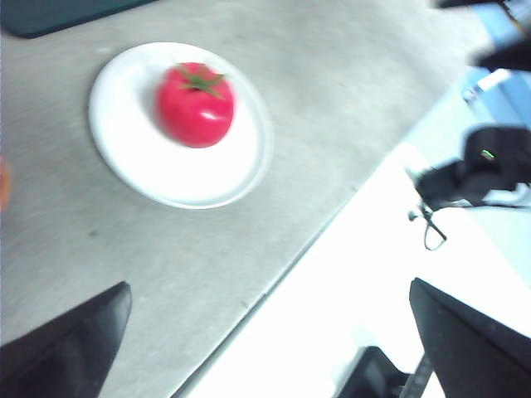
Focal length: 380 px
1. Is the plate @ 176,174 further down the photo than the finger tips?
Nope.
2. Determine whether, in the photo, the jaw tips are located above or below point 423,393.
The jaw tips appear above point 423,393 in the photo.
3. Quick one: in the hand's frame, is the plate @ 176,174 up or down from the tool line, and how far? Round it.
The TCP, moving up or down in the end effector's frame to center on the plate @ 176,174, needs to go 4 cm down.
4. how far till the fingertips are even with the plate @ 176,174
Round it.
It's 27 cm.
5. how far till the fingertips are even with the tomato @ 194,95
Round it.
It's 27 cm.
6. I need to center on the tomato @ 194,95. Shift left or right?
Left, I think.
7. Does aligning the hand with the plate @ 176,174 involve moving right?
Nope
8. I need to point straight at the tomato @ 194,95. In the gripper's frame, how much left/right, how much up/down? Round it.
Move the gripper 7 cm left and 4 cm up.
